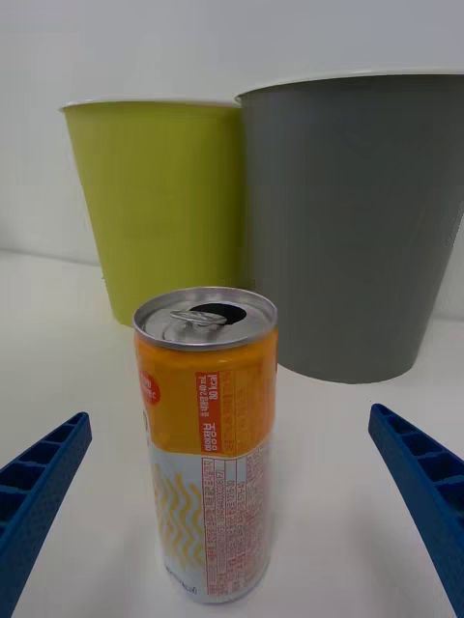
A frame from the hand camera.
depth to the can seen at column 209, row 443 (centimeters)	12.8
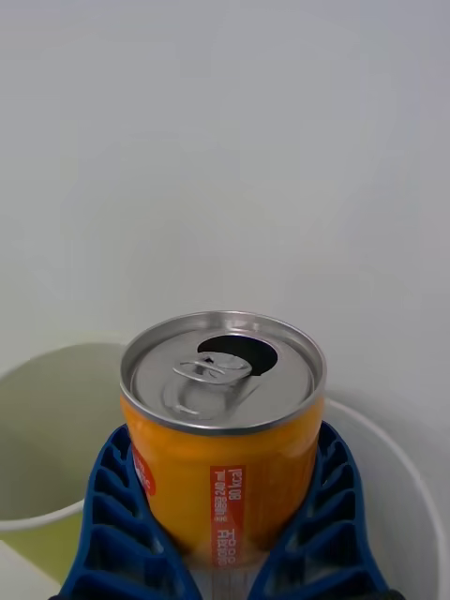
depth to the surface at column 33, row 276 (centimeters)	42.5
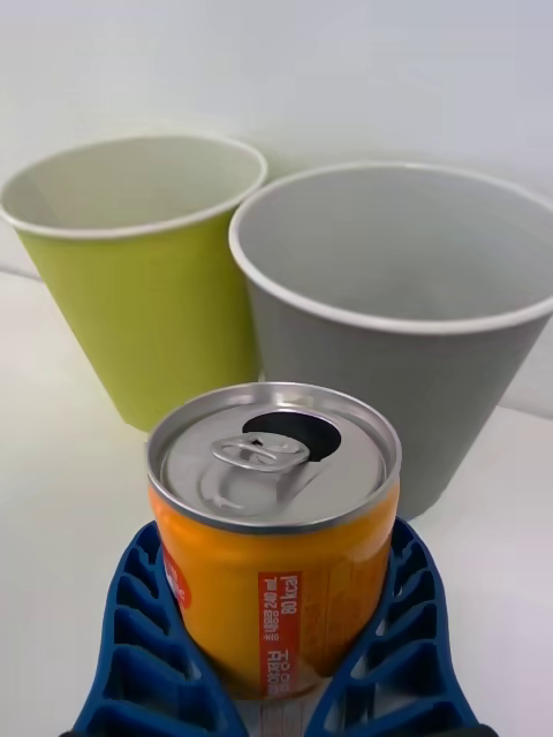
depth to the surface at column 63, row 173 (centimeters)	38.5
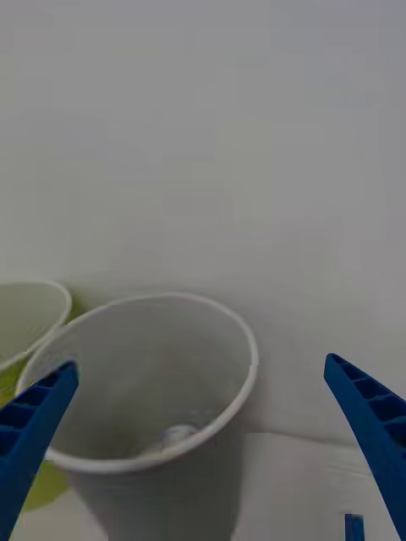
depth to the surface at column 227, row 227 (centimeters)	33.0
